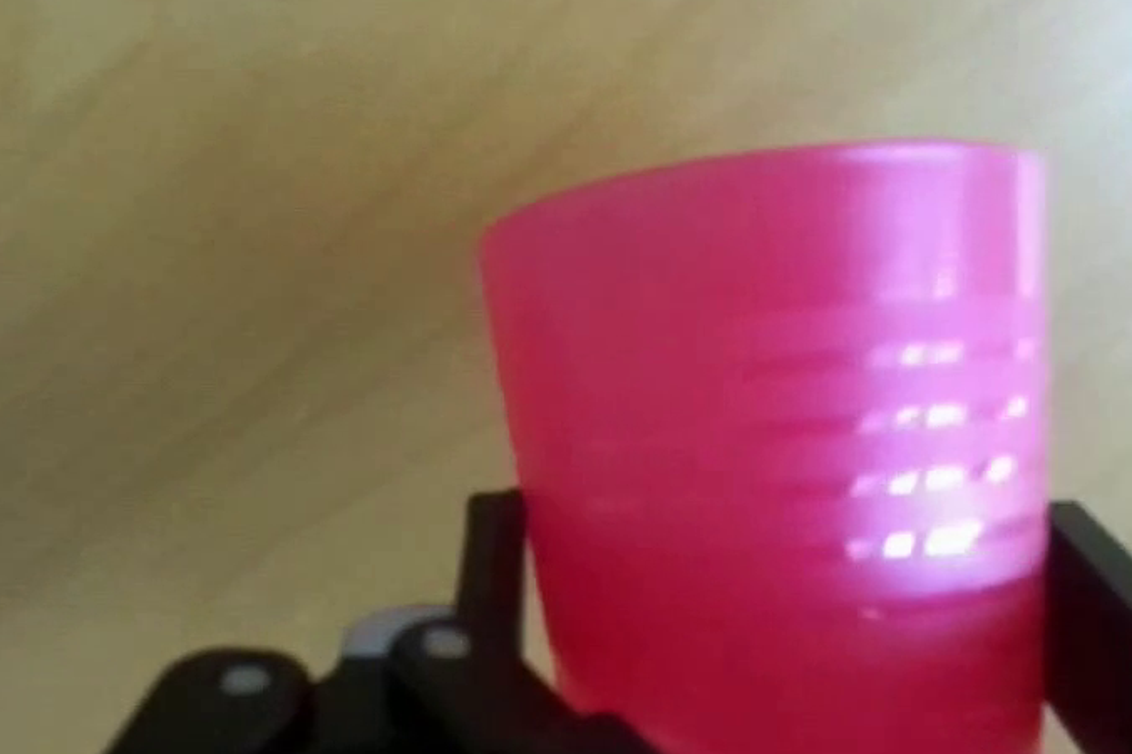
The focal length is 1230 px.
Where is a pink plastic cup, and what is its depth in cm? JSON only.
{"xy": [771, 335], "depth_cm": 12.9}
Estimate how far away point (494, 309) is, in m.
0.157
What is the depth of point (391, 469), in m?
0.248
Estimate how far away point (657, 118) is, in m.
0.224
